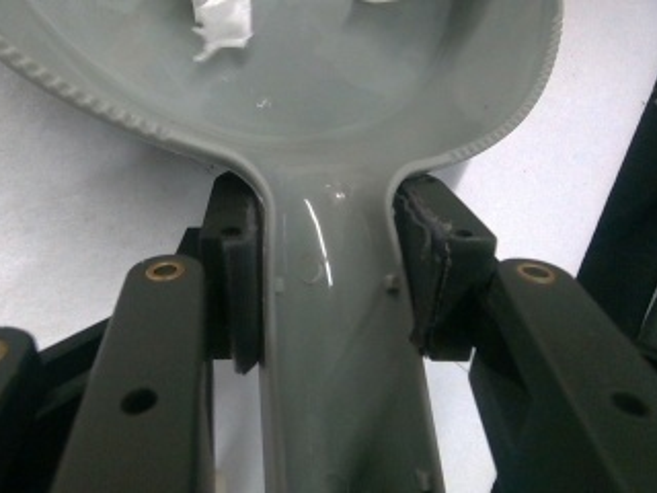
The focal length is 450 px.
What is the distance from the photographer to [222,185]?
0.328 ft

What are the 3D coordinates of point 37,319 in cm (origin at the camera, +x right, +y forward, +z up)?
(-6.9, 10.1, -1.7)

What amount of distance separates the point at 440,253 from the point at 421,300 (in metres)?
0.011

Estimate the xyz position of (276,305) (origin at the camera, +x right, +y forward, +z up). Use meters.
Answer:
(-0.010, 0.087, -0.011)

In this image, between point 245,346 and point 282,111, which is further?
point 282,111

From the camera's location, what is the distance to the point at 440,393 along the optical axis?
5.51 inches

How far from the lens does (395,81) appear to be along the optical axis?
145 mm

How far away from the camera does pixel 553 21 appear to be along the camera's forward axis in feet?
0.450

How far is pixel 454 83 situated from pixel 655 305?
0.238 m

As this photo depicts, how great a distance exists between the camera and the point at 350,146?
0.124 meters

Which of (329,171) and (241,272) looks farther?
(329,171)

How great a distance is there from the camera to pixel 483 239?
0.083 metres

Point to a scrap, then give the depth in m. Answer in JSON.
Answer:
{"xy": [220, 25], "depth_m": 0.120}

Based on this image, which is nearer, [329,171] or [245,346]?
[245,346]

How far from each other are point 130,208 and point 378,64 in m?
0.089

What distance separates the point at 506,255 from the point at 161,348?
0.130m

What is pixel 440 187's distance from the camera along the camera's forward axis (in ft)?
0.339

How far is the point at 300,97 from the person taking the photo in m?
0.131
